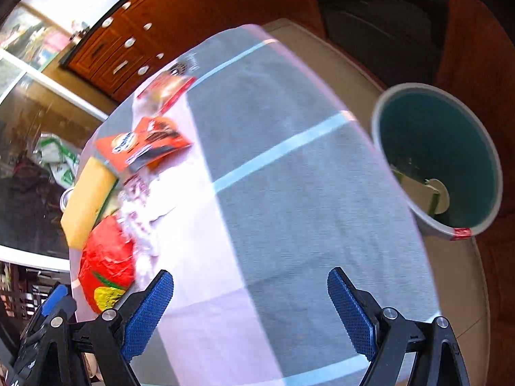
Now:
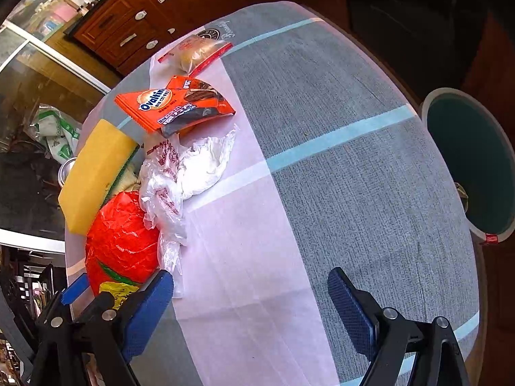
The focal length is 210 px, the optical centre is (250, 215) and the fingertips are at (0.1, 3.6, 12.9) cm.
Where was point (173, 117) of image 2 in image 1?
[136, 157]
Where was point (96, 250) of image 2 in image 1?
[90, 262]
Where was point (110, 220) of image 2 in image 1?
[100, 237]
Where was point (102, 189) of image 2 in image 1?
[93, 214]
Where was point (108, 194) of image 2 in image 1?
[98, 217]
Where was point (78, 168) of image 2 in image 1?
[74, 197]
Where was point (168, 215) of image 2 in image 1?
[137, 232]
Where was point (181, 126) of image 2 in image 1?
[147, 161]
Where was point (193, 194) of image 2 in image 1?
[159, 215]
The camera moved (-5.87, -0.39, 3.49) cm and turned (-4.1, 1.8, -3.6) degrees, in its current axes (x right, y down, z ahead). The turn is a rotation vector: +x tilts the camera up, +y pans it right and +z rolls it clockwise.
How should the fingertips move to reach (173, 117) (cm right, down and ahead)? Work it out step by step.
Match in image 1: (136, 157)
Lens distortion: too large to triangulate
Depth ≈ 14.7 cm
Right of the camera ≈ -6.2 cm
Down from the camera ≈ -7.9 cm
Offset = (right, down, depth) - fingertips = (-6.2, -7.9, 14.7) - (0.1, 3.6, 12.9) = (-6.3, -11.5, 1.8) cm
Would the fingertips close on that exact spot? no
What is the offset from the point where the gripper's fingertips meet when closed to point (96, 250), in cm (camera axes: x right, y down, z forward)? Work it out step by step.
Match in image 1: (90, 262)
Lens distortion: too large to triangulate
Depth ≈ 16.7 cm
Right of the camera ≈ -15.6 cm
Down from the camera ≈ 3.6 cm
Offset = (right, down, depth) - fingertips = (-15.6, 3.6, 16.7) - (0.1, 3.6, 12.9) = (-15.7, 0.0, 3.8) cm
Would the fingertips close on that exact spot? no
